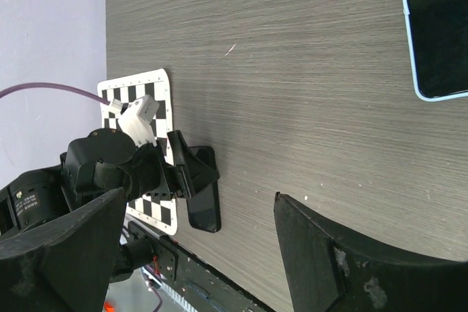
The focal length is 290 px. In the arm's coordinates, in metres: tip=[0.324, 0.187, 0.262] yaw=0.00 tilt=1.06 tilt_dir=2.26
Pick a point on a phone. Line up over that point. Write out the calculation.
Phone: at (447, 23)
Where the gripper would land: (374, 159)
Error right in the image ≈ 0.052 m
Error up in the image ≈ 0.123 m
Image right, in the arm's axes = (cos(yaw), sin(yaw)) = (cos(0.00), sin(0.00)) = (1.000, 0.000)
Image up, in the arm's axes = (-sin(yaw), cos(yaw)) = (0.000, 1.000)
Move = error right × image right + error up × image up = 0.052 × (1.000, 0.000) + 0.123 × (0.000, 1.000) = (0.052, 0.123) m
New position = tip + move = (0.324, 0.187) + (0.052, 0.123) = (0.376, 0.310) m
Length of the move = √(0.052² + 0.123²) = 0.134 m
Lined up to begin with (within 0.02 m)? 0.134 ≥ 0.02, so no
